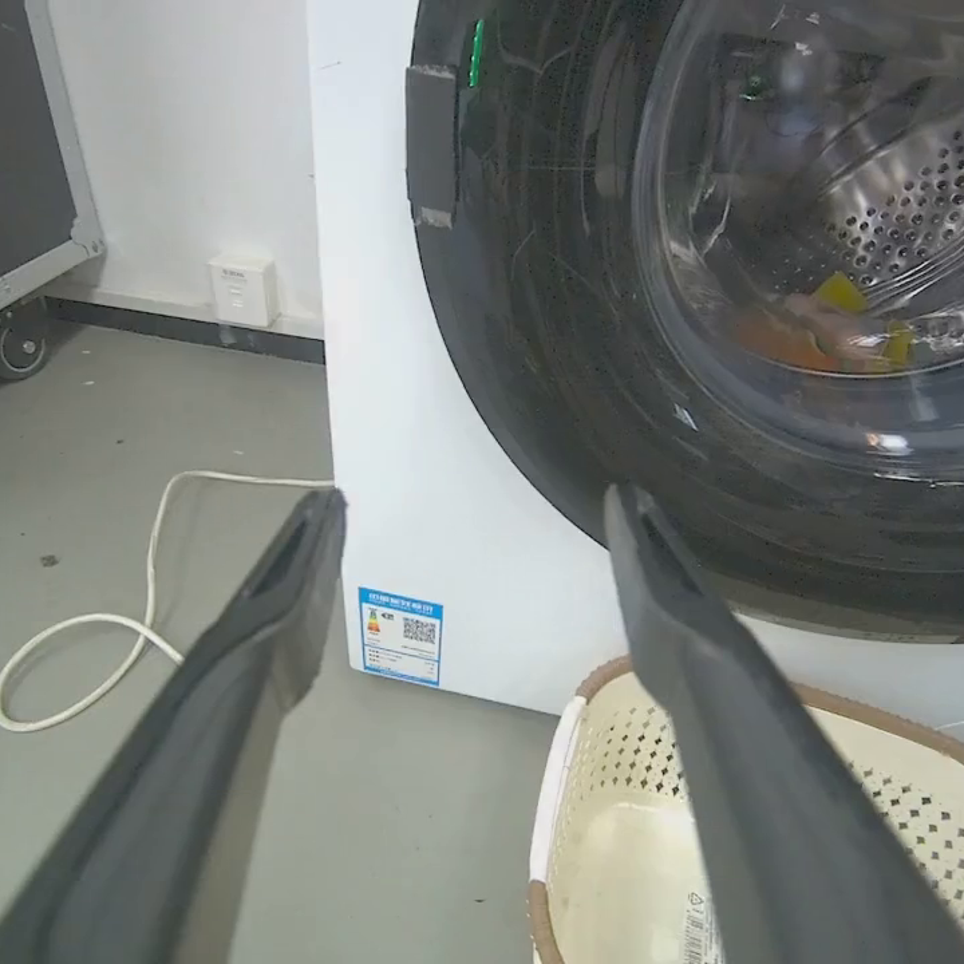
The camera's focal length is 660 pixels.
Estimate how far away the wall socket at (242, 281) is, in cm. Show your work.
Real size ≈ 10.8 cm
Opposite edges: (241, 256), (245, 326)
Size in the image = √((245 - 241)² + (326 - 256)²) = 70 px
Distance = focal length × real size / size in the image = 660 × 10.8 / 70 = 101.8 cm
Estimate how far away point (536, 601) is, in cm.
48.0
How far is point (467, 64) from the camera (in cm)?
25.8
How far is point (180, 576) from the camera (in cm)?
69.9
